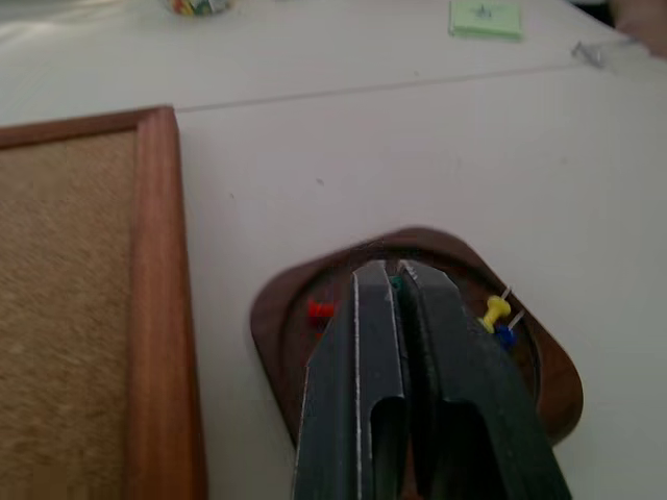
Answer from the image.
Would the spot at [303, 335] be farther from the viewpoint than the spot at [435, 346]? (Y/N)
Y.
Taking the spot at [62, 320] as the closer one, how much farther is the spot at [90, 160]? In cm, please.
~6.1 centimetres.
So how far is the spot at [90, 160] from the dark brown tray at pixel [274, 335]? In cm, please.
~14.1 centimetres.
When you look at this picture and think about how far things are from the camera, which would you say is nearer, the spot at [339, 339] or the dark brown tray at pixel [274, 335]?
The spot at [339, 339].
